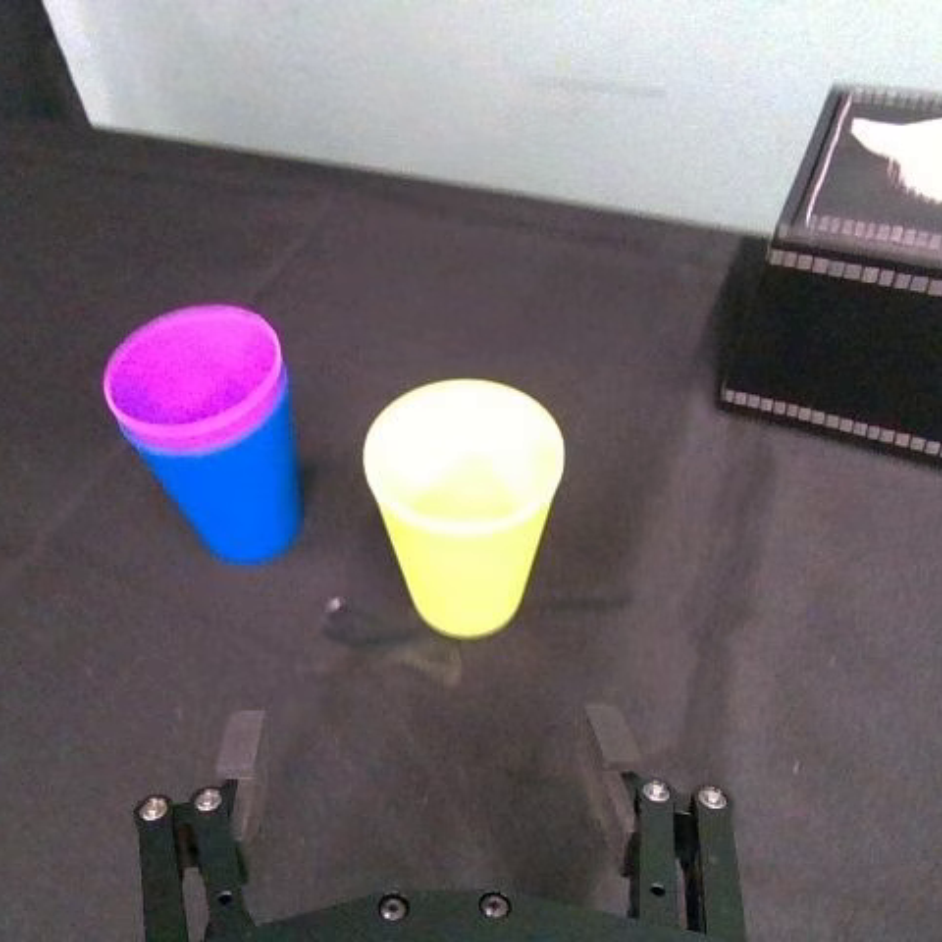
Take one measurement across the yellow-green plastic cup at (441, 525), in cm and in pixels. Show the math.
Real span ≈ 8.9 cm
Edge pixels: (416, 606), (487, 381)
Span in pixels = √((487 - 416)² + (606 - 381)²) = 236 px
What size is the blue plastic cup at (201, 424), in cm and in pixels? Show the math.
Real span ≈ 10.2 cm
Edge pixels: (186, 308), (218, 555)
Span in pixels = √((218 - 186)² + (555 - 308)²) = 249 px
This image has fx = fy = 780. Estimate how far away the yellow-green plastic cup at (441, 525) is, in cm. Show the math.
Distance from the camera = focal length · real span / span in pixels = 780 · 8.9 / 236 = 29.4 cm
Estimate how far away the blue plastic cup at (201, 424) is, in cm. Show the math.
Distance from the camera = focal length · real span / span in pixels = 780 · 10.2 / 249 = 32.0 cm
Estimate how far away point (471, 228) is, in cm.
47.4
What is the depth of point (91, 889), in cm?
25.4
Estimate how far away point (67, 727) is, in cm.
29.2
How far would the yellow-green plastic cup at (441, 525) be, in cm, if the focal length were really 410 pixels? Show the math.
Distance from the camera = focal length · real span / span in pixels = 410 · 8.9 / 236 = 15.5 cm
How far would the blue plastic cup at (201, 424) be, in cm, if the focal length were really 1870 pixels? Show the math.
Distance from the camera = focal length · real span / span in pixels = 1870 · 10.2 / 249 = 76.6 cm
